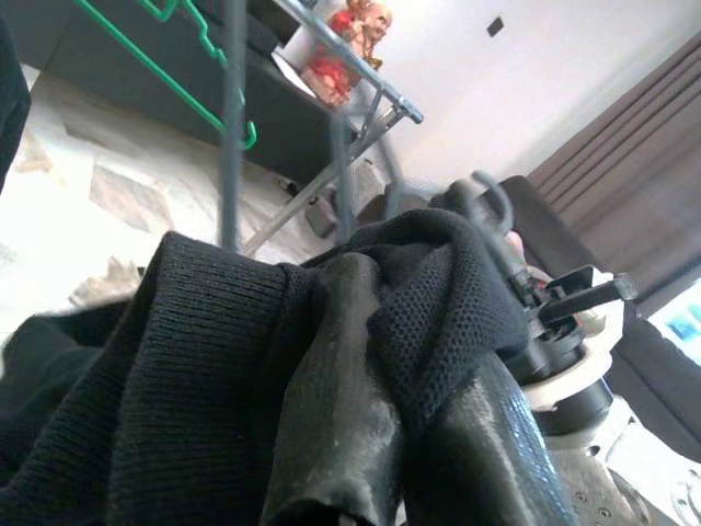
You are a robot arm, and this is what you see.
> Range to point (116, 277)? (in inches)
About 40 in.
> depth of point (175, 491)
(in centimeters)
About 7 cm.
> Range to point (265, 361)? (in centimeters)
About 8 cm.
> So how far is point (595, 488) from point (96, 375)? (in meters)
About 0.23 m.
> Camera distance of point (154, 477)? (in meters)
About 0.07 m.
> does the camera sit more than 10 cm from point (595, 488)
Yes.
